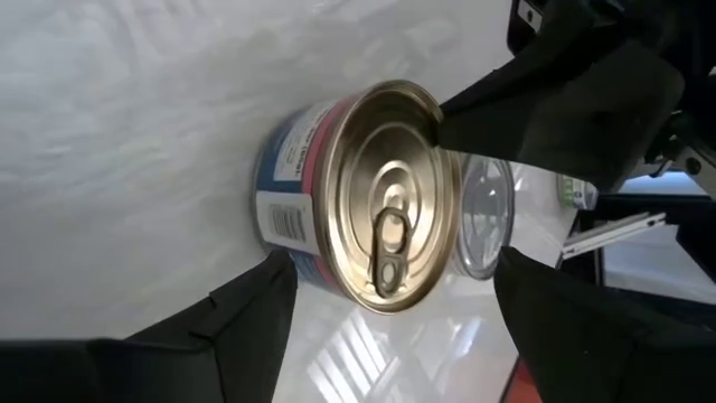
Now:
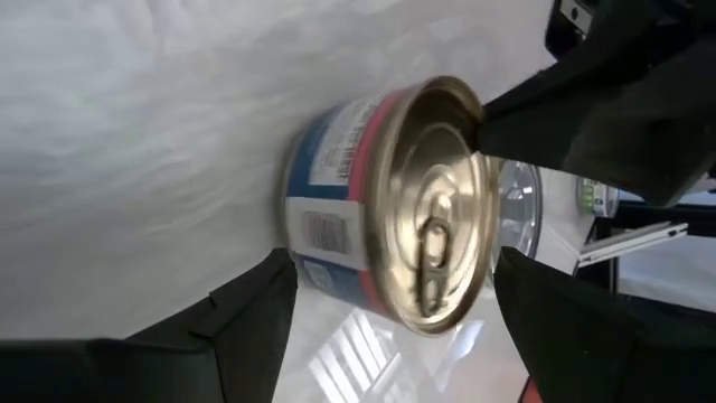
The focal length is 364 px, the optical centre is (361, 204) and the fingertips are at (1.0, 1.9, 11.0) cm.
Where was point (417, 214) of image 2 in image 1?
[373, 205]
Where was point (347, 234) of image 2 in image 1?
[303, 224]
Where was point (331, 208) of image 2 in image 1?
[290, 201]
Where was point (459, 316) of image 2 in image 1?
[418, 298]
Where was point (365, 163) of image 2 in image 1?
[315, 160]
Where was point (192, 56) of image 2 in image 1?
[173, 66]
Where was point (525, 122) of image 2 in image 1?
[482, 119]
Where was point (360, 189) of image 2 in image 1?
[311, 183]
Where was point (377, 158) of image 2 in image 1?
[325, 155]
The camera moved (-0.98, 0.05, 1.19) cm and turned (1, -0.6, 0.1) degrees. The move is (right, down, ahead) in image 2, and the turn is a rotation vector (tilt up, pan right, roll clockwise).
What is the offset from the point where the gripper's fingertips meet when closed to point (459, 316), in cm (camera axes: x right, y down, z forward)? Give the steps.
In image 1: (418, 298)
Lens distortion: small
Without the rotation = (418, 298) rotated by (-1, 0.6, -0.1) degrees = (422, 305)
Disparity in x = 422 - 459 = -37 px
Pixels from centre = 422 - 361 = 61 px
Depth = (focal length · move right - pixels from centre · move ahead) / disparity = (364 · (-0.98) - 61 · 1.19) / (-37) = (-356.72 - 72.59) / (-37) = -429.31 / (-37) = 11.6 cm
Right of the camera = (x - centre x) · depth / focal length = (459 - 361) · 11.6 / 364 = 3.1 cm
Down from the camera = (y - centre y) · depth / focal length = (316 - 204) · 11.6 / 364 = 3.6 cm
Offset = (right, down, depth) - fingertips = (3.1, 3.6, 11.6) - (1.0, 1.9, 11.0) = (2.1, 1.7, 0.6) cm
Between the fingers? maybe
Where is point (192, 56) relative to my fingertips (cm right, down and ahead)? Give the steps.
In image 1: (173, 66)
Lens distortion: small
Without the rotation = (173, 66) rotated by (-1, 0.6, -0.1) degrees = (179, 74)
Disparity in y = 74 - 56 = 18 px
Pixels from centre = 74 - 204 = -130 px
Depth = (focal length · move down - pixels from centre · move ahead) / disparity = (364 · 0.05 - (-130) · 1.19) / 18 = (18.2 - (-154.7)) / 18 = 172.9 / 18 = 9.6 cm
Right of the camera = (x - centre x) · depth / focal length = (192 - 361) · 9.6 / 364 = -4.5 cm
Down from the camera = (y - centre y) · depth / focal length = (56 - 204) · 9.6 / 364 = -3.9 cm
Offset = (right, down, depth) - fingertips = (-4.5, -3.9, 9.6) - (1.0, 1.9, 11.0) = (-5.5, -5.8, -1.4) cm
Between the fingers? no
